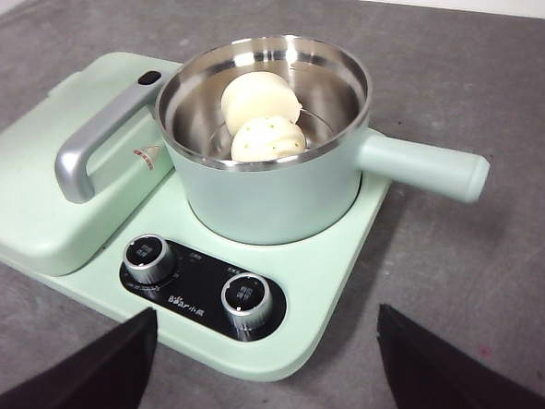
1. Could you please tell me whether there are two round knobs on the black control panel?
Yes, there are two round knobs on the black panel.
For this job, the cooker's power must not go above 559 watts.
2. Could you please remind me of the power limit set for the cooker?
The cooker's power limit is 559 watts.
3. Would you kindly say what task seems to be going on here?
Handling buns in a cooking pot
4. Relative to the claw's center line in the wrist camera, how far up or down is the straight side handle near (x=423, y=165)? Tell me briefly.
Move 0.7 cm up.
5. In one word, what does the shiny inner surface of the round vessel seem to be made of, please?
Metal
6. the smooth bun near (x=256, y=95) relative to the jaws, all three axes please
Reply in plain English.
Approximately 0.7 cm to the left, 4.5 cm up and 24.1 cm forward.
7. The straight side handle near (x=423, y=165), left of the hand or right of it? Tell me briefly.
I'm going with right.
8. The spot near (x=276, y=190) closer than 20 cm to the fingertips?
yes
